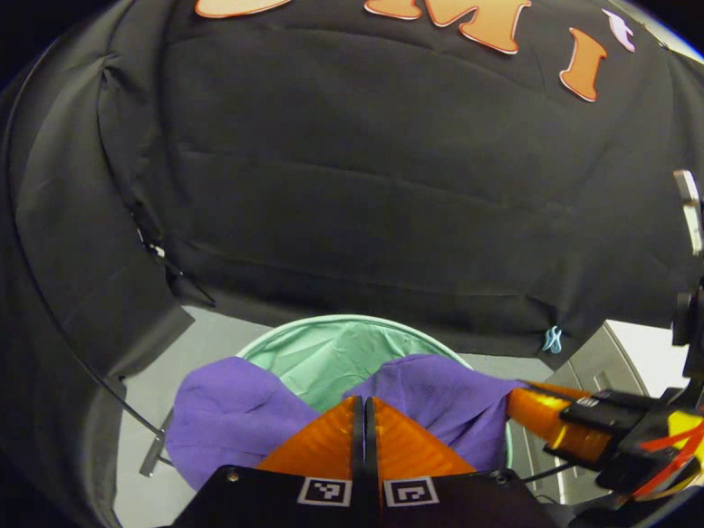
Question: How far does the round mint-green laundry hamper at (332, 350) lie from the point of view of this shot?
Answer: 456 millimetres.

Question: 1900 millimetres — is the surface at (294, 312) closer than that to the camera?
Answer: Yes.

Question: Work out which of the surface at (491, 145) and the surface at (485, 332) is closer to the camera.
Answer: The surface at (491, 145).

Question: Which is the more faraway one, the surface at (410, 299) or the surface at (527, 228)?
Answer: The surface at (410, 299).

Question: From where this photo was taken, how far away is the surface at (338, 446)?
Answer: 88 millimetres.

Question: So how far away from us is the surface at (208, 307) in this picture?
Answer: 898 millimetres.

